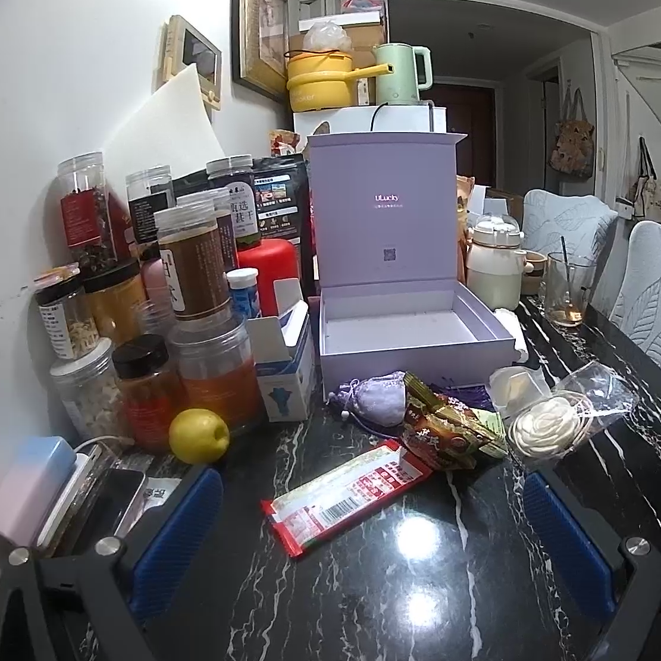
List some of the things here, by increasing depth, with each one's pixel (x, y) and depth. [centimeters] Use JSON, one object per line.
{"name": "red white snack packet", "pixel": [308, 514], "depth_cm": 26.0}
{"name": "jar with black lid", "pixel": [68, 321], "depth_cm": 27.2}
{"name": "yellow fruit", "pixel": [197, 436], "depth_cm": 29.2}
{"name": "jar with black lid", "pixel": [152, 392], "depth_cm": 30.5}
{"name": "jar with black lid", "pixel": [114, 295], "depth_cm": 32.5}
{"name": "white blue cardboard box", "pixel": [282, 347], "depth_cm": 32.9}
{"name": "drinking glass", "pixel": [569, 283], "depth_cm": 50.7}
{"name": "lavender gift box", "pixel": [392, 298], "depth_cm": 57.9}
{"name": "gray chair", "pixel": [584, 222], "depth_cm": 73.6}
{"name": "yellow pot", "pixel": [323, 80], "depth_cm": 89.5}
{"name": "light green kettle", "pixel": [403, 86], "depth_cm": 95.3}

